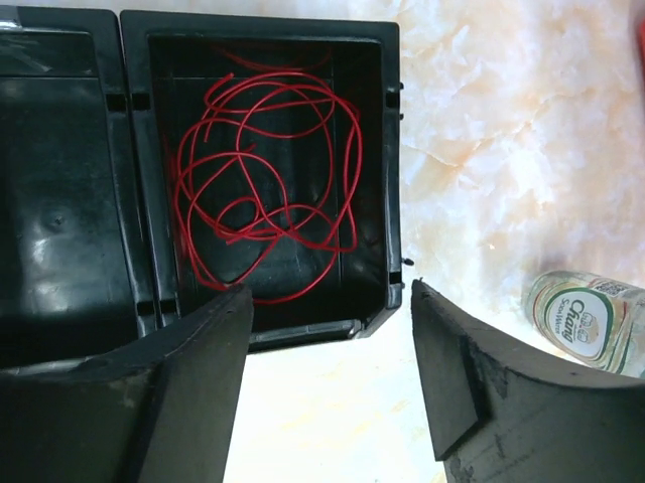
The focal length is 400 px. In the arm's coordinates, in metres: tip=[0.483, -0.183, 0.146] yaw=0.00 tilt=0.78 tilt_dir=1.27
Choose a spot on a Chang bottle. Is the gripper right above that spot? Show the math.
Chang bottle: at (590, 322)
Spot straight below the gripper: (281, 247)
Offset right in the image ≈ 0.200 m
Offset up in the image ≈ -0.052 m
Image right, in the arm's axes = (cos(yaw), sin(yaw)) = (cos(0.00), sin(0.00)) = (1.000, 0.000)
Image up, in the arm's axes = (-sin(yaw), cos(yaw)) = (0.000, 1.000)
Move = offset right * image right + offset up * image up = 0.200 * (1.000, 0.000) + (-0.052) * (0.000, 1.000) = (0.200, -0.052) m
Target = tip + move = (0.483, -0.183) + (0.200, -0.052) = (0.683, -0.235) m
Distance to move = sqrt(0.200^2 + (-0.052)^2) = 0.207 m
Lined up (within 0.02 m)? 0.207 >= 0.02, so no
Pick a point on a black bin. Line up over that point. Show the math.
Black bin: at (393, 151)
Spot straight below the gripper: (281, 247)
Offset right in the image ≈ 0.045 m
Offset up in the image ≈ 0.057 m
Image right, in the arm's axes = (cos(yaw), sin(yaw)) = (cos(0.00), sin(0.00)) = (1.000, 0.000)
Image up, in the arm's axes = (-sin(yaw), cos(yaw)) = (0.000, 1.000)
Move = offset right * image right + offset up * image up = 0.045 * (1.000, 0.000) + 0.057 * (0.000, 1.000) = (0.045, 0.057) m
Target = tip + move = (0.483, -0.183) + (0.045, 0.057) = (0.528, -0.126) m
Distance to move = sqrt(0.045^2 + 0.057^2) = 0.073 m
Already lined up (within 0.02 m)? 0.073 >= 0.02, so no
